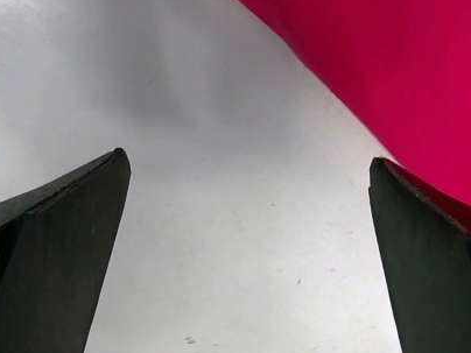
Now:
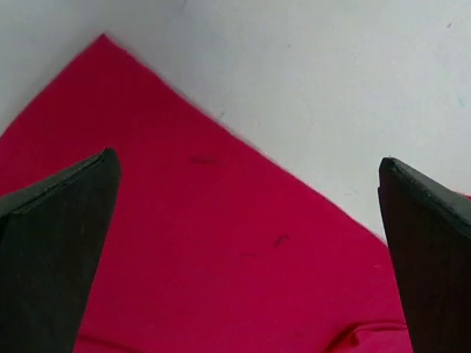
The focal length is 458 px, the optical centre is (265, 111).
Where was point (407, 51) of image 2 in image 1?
out of view
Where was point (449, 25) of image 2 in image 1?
out of view
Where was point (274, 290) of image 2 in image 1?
out of view
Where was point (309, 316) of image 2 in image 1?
out of view
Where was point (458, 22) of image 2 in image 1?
out of view
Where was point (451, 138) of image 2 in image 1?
out of view
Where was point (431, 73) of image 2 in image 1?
out of view
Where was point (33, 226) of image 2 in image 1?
on the gripper
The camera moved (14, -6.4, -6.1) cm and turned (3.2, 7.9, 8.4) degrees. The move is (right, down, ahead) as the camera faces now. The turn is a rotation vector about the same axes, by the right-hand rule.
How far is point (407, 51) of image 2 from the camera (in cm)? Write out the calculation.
Same point in image 1: out of view, so can't triangulate
Depth by eye ≈ 36.8 cm
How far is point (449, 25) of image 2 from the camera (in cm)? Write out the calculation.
Same point in image 1: out of view, so can't triangulate
Depth by eye ≈ 37.6 cm
